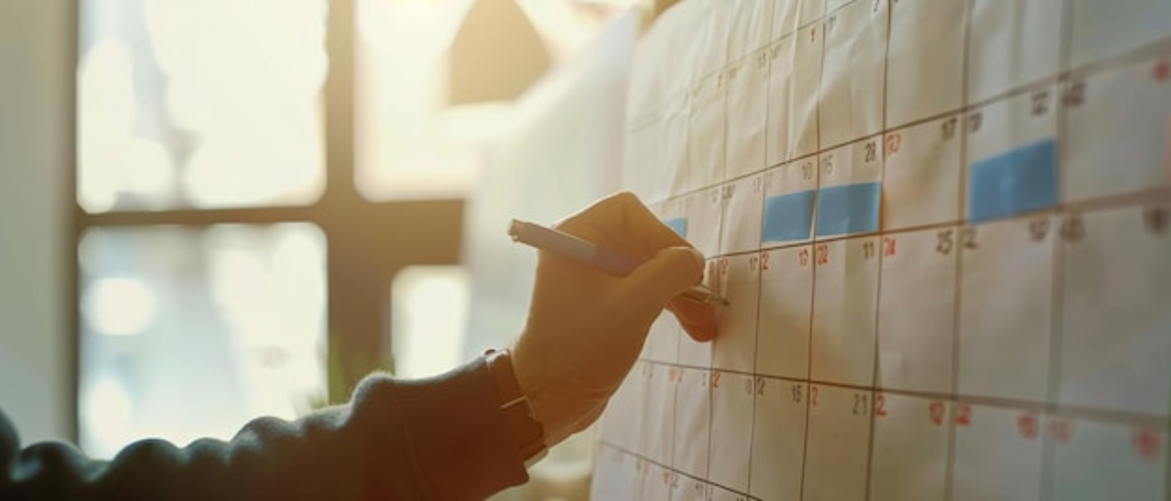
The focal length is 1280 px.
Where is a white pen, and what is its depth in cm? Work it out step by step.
Position in the image: (593, 255)
Opposite edges: (509, 225), (726, 303)
Size in the image = sqrt((726 - 509)^2 + (303 - 225)^2) = 231 px
Actual size: about 12.9 cm
Distance = focal length * actual size / size in the image = 1280 * 12.9 / 231 = 71.5 cm
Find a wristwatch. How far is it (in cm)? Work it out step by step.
Position in the image: (517, 408)
Opposite edges: (494, 350), (537, 460)
Size in the image = sqrt((537 - 494)^2 + (460 - 350)^2) = 118 px
Actual size: about 6.9 cm
Distance = focal length * actual size / size in the image = 1280 * 6.9 / 118 = 74.8 cm
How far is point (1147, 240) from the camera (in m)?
0.462
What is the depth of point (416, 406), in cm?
74.1
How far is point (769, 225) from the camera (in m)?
0.677
